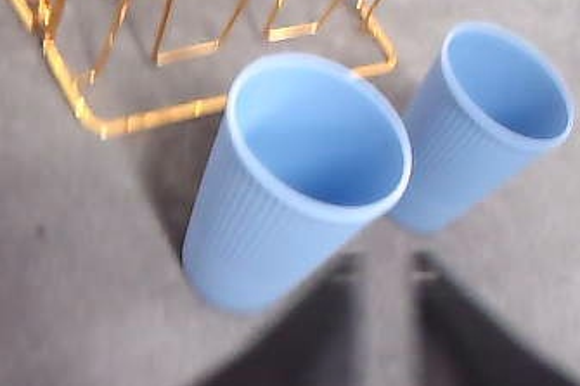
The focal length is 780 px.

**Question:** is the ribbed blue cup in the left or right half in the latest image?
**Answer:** right

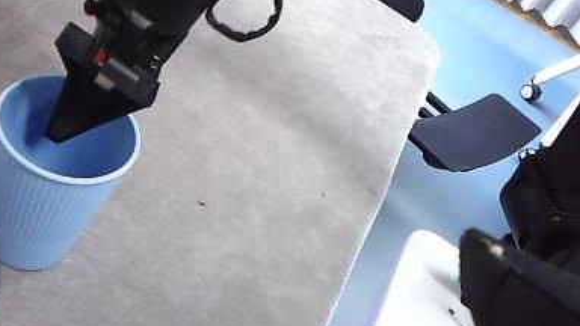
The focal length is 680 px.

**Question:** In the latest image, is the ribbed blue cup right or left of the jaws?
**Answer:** left

